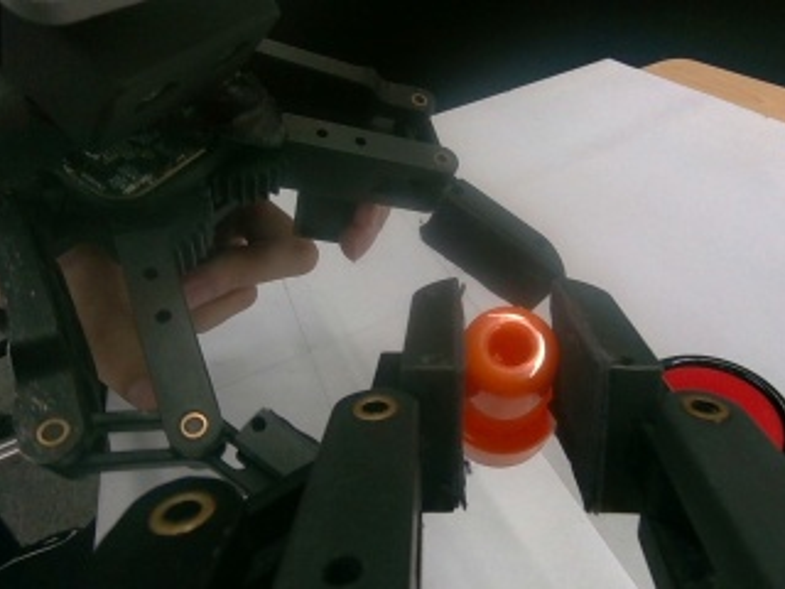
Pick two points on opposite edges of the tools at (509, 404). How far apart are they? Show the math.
True size: about 2.8 cm
Edges: (508, 465), (512, 308)
Size in pixels = sqrt((512 - 508)^2 + (465 - 308)^2) = 157 px
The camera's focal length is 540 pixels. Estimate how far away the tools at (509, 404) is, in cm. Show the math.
Depth = focal length * true size / size in pixels = 540 * 2.8 / 157 = 9.6 cm
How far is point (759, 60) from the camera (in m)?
1.034
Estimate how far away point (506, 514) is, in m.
0.206
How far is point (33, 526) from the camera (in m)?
0.974
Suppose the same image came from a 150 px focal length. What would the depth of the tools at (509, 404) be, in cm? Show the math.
Depth = focal length * true size / size in pixels = 150 * 2.8 / 157 = 2.7 cm
